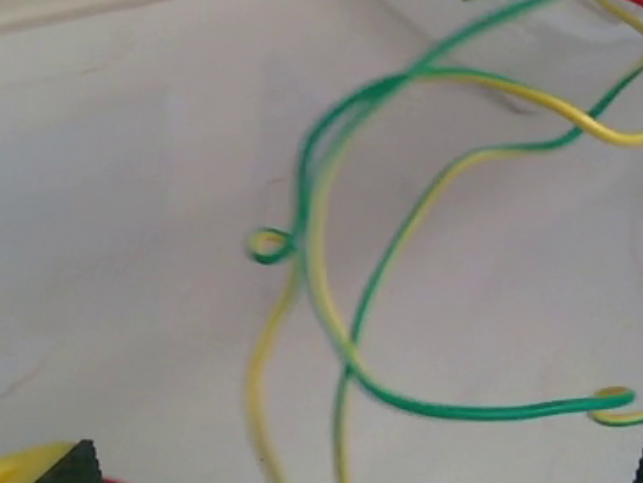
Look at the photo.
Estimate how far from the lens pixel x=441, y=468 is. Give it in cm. 34.7 centimetres.
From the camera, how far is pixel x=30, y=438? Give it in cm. 32.4 centimetres.
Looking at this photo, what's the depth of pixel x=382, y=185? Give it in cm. 48.2 centimetres.
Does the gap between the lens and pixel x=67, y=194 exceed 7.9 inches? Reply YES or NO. YES.
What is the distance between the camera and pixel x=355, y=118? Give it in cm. 51.0 centimetres.
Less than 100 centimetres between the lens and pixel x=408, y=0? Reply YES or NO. YES.
